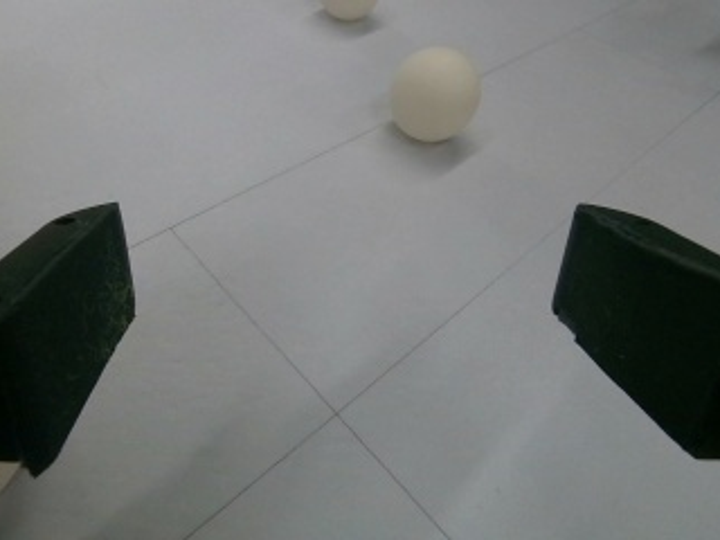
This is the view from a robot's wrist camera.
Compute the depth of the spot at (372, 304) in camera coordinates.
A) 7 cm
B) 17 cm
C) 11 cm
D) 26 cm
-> B)
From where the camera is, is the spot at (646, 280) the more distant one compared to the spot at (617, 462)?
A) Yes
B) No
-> B)
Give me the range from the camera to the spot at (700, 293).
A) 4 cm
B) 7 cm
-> B)
